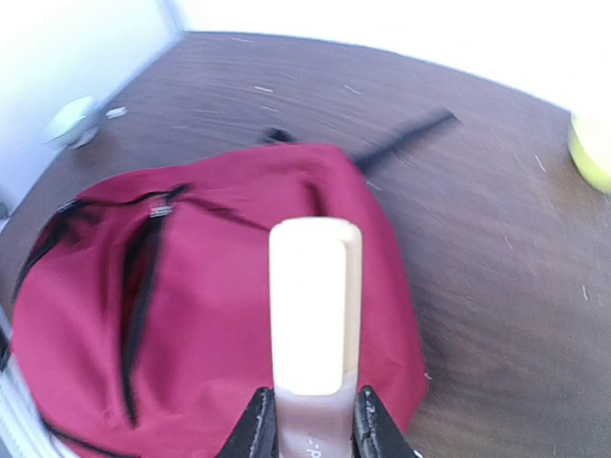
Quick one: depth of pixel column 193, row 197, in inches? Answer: About 12.4 in from the camera.
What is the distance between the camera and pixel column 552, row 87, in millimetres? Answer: It's about 390 mm away.
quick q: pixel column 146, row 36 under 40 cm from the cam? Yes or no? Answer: No
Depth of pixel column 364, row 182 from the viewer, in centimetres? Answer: Depth: 26.9 cm.
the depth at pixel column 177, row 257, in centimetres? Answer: 26.7 cm, roughly.
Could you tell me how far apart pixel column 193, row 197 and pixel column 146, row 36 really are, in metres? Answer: The distance is about 0.596 m.
